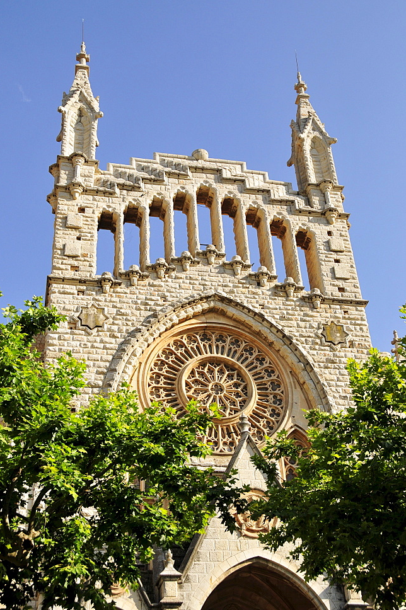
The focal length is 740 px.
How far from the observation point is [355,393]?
536 inches

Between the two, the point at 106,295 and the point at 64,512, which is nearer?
the point at 64,512

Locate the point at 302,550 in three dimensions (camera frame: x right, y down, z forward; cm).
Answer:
(175, 433, 1306)

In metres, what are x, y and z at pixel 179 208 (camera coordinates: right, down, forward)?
(-0.77, -3.13, 24.08)

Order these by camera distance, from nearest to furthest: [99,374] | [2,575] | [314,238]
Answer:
[2,575]
[99,374]
[314,238]

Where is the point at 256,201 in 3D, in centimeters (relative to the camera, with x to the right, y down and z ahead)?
(173, -336, 2396)

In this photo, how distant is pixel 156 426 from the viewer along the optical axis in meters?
12.8

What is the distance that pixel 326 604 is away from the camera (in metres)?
15.5

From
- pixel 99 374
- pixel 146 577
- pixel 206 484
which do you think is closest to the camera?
pixel 206 484

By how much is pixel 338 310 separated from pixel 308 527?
34.4ft

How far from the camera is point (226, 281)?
71.1ft

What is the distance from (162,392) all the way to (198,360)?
4.63 ft

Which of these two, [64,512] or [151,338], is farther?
[151,338]

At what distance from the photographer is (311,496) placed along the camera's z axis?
13.0 metres

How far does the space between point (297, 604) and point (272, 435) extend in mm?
4258

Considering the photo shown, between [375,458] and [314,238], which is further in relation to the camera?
[314,238]

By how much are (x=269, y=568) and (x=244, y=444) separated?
8.81ft

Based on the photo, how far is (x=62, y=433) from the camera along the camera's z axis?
11.9 meters

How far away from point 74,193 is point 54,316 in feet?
29.4

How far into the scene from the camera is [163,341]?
20.4m

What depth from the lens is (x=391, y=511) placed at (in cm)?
1206

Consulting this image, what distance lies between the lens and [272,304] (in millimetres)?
21598

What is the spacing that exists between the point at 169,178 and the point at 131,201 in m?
1.66
